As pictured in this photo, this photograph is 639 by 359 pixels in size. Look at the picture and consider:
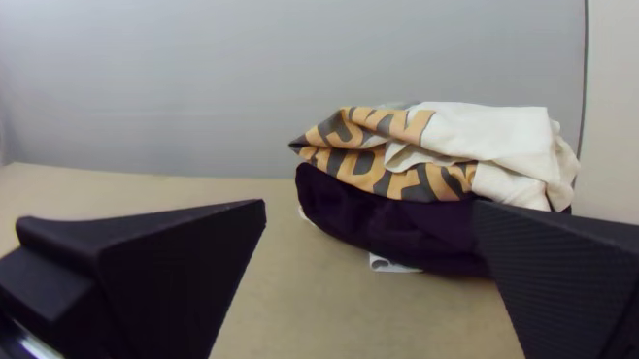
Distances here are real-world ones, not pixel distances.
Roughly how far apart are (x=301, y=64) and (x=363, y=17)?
0.154 m

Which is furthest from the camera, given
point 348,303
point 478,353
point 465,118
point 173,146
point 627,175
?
point 173,146

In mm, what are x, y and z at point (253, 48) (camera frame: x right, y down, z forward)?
(-139, -259, 630)

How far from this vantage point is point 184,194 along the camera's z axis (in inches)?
20.84

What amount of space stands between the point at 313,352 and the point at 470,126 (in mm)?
250

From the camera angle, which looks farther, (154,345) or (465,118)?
(465,118)

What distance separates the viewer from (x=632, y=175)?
0.460 m

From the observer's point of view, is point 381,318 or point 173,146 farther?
point 173,146

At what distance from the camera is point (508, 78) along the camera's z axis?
599mm

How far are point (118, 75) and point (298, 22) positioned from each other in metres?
0.464

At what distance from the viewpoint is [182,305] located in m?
0.068

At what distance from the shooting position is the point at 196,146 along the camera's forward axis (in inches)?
28.27

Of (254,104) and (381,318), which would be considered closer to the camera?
(381,318)

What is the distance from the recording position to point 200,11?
61.0 centimetres

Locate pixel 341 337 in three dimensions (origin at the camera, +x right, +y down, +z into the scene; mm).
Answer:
(13, 129, 250)

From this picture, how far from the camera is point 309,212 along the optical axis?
400 mm

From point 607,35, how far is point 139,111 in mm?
1087

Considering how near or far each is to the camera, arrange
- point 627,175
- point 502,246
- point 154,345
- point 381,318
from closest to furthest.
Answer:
point 154,345 < point 502,246 < point 381,318 < point 627,175

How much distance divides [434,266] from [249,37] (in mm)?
554

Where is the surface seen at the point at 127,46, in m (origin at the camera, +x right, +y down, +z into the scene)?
(-0.469, -0.287, 0.651)

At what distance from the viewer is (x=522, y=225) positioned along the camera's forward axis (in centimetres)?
7.1

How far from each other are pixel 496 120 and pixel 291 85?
44.3 centimetres

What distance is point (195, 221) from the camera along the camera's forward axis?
74mm
